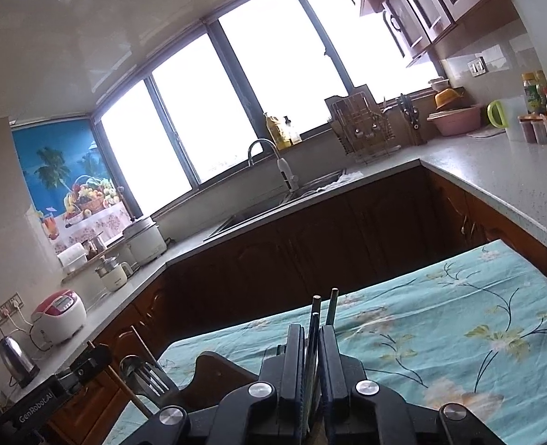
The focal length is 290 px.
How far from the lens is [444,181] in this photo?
2.758 ft

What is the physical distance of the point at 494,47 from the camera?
2.663 feet

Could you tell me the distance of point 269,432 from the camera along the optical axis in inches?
2.38

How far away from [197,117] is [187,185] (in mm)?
536

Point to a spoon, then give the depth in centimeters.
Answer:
(149, 377), 21.3 centimeters

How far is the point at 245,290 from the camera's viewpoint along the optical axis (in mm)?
1493

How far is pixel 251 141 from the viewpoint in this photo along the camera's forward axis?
199.3 cm

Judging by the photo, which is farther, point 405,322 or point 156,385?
point 405,322

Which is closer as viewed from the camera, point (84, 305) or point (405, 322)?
point (405, 322)

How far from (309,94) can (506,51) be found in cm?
127.1

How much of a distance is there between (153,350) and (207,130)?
1.534 meters

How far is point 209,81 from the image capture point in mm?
1926

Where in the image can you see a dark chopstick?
(313,349)

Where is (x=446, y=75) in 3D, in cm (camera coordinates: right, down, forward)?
(108.9, -101.9, 147.4)

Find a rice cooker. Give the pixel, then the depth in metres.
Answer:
(60,309), 1.029 metres

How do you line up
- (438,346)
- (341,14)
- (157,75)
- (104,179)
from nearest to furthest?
1. (438,346)
2. (341,14)
3. (157,75)
4. (104,179)

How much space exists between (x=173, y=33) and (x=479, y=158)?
2.153 m

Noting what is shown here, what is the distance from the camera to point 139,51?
1758 millimetres

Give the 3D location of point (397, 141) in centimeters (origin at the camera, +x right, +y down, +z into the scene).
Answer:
(66.4, -46.1, 143.5)

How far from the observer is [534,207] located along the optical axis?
346mm
